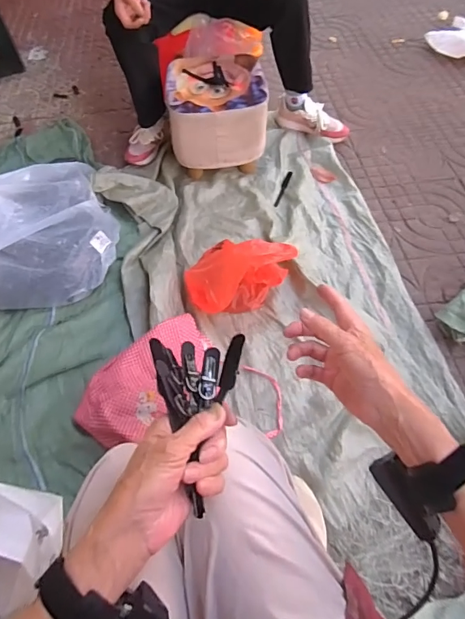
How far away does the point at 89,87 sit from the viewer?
4.443 feet

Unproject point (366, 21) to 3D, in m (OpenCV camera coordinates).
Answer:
(0.515, -1.102, 1.454)

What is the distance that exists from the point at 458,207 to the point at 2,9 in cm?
195.4

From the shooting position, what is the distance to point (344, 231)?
3.479ft

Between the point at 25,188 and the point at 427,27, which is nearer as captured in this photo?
the point at 25,188

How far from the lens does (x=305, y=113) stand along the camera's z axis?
3.750ft

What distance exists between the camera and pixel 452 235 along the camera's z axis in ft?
3.463

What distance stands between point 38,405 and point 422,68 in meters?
1.512

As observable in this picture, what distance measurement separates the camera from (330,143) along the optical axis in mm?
1158

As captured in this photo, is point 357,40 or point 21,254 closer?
point 21,254

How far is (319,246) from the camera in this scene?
1.045m

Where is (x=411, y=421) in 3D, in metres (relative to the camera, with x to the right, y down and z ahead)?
(0.157, 0.092, 0.413)

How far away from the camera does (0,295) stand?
0.930 m

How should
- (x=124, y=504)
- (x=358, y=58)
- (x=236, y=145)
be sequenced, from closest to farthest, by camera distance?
(x=124, y=504) < (x=236, y=145) < (x=358, y=58)

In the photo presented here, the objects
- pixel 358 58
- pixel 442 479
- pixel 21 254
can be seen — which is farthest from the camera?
pixel 358 58

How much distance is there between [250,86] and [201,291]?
0.535 meters

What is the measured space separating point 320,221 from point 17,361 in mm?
780

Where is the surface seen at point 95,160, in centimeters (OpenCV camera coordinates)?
(-41.6, -45.4, 118.7)

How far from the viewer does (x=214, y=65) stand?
101.6 centimetres

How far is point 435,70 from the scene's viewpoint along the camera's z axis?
132.5 centimetres

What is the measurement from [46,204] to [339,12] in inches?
53.86

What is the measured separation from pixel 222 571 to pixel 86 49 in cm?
171.4

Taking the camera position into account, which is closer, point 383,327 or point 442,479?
point 442,479
